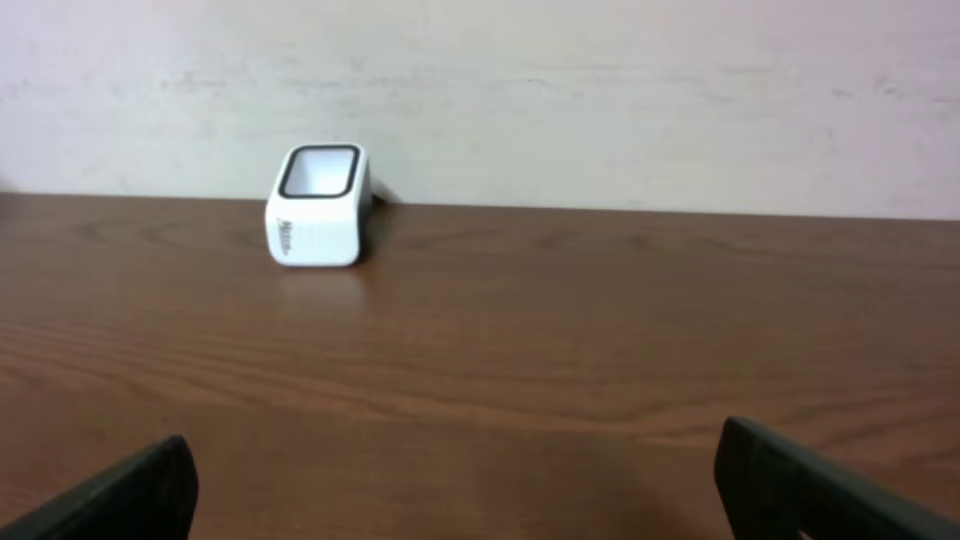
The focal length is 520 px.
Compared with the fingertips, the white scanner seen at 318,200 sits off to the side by 11.5 cm to the left.
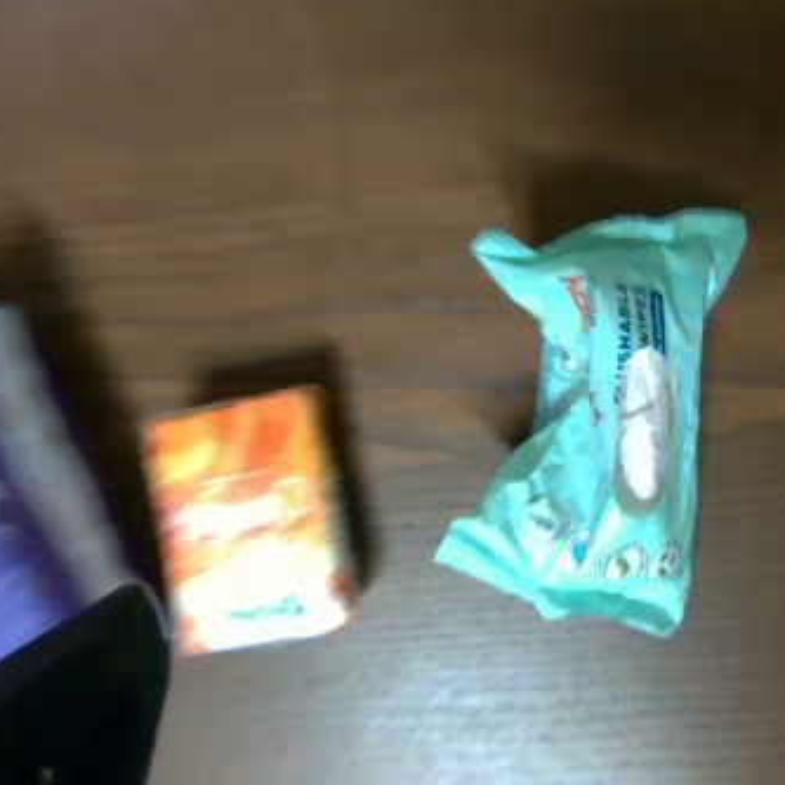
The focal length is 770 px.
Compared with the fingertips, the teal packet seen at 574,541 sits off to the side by 1.8 cm to the right.
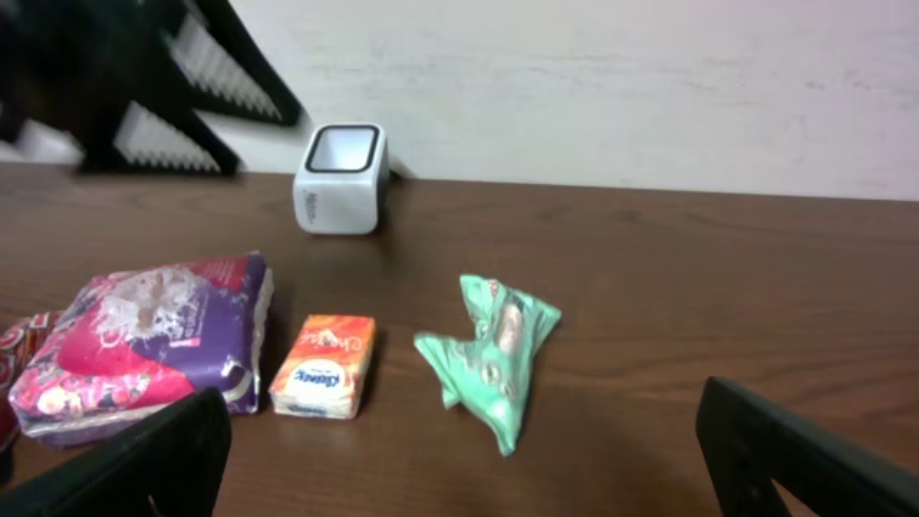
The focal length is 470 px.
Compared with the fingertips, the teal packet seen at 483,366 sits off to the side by 1.6 cm to the right.
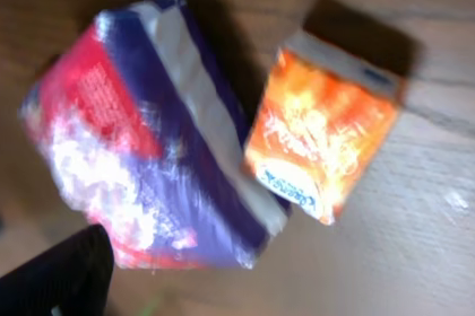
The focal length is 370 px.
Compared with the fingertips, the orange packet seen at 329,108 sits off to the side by 1.6 cm to the right.
